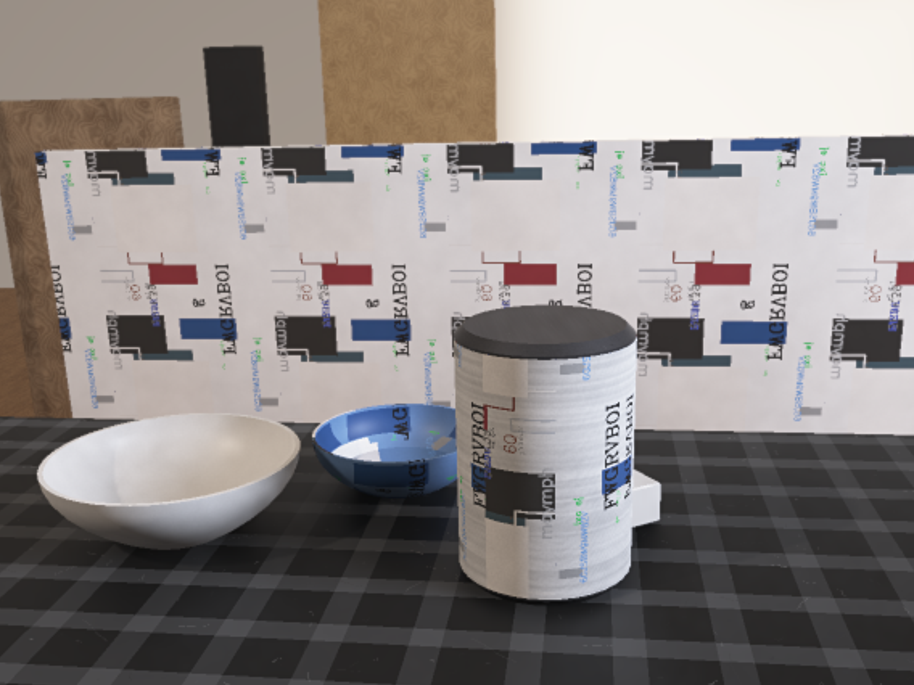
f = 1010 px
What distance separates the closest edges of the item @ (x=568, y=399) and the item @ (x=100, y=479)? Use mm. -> 83mm
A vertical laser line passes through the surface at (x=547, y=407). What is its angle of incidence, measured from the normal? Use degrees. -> 90°
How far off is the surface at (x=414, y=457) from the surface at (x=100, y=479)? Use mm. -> 163mm
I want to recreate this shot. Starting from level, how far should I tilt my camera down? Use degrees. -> 15°
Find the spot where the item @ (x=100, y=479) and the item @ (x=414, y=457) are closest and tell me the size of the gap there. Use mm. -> 12mm
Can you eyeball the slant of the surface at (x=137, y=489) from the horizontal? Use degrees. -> 36°
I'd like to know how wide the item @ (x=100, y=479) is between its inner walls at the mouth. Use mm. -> 116mm
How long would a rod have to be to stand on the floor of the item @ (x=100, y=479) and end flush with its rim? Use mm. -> 35mm
